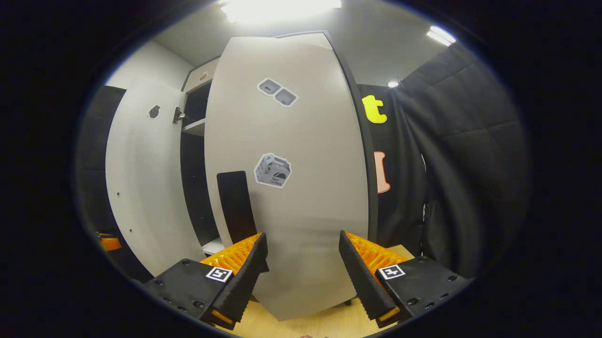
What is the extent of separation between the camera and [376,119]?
0.95 meters

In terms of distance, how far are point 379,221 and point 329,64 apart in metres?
1.04

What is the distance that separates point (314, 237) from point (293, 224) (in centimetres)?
5.1

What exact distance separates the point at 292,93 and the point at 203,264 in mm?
313

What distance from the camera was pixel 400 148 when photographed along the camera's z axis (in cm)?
91.4

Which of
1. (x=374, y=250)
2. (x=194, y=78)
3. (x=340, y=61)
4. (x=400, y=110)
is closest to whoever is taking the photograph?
(x=374, y=250)

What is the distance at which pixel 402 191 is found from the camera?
0.87 m

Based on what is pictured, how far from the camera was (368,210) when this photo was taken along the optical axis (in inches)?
10.09

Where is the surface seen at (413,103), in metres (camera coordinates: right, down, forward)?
(0.796, -0.551, 0.737)

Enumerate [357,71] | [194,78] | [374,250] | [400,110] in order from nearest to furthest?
1. [374,250]
2. [194,78]
3. [400,110]
4. [357,71]

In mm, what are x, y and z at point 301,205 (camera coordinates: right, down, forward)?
(1, 66, 259)

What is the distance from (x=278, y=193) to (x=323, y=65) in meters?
0.33

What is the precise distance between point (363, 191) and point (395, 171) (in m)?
0.86

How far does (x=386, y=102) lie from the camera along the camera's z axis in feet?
3.15

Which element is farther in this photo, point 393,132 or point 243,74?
point 393,132

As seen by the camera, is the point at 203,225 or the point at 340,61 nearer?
the point at 340,61

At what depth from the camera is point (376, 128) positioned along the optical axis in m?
0.94

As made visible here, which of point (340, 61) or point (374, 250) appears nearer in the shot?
point (374, 250)

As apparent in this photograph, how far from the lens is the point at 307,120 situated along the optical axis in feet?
0.84

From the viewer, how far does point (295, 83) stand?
25.5 centimetres

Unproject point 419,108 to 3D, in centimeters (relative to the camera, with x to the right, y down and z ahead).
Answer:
(79.4, -48.6, 68.6)

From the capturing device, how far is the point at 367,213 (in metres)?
0.26

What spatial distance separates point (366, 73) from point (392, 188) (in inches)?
48.74
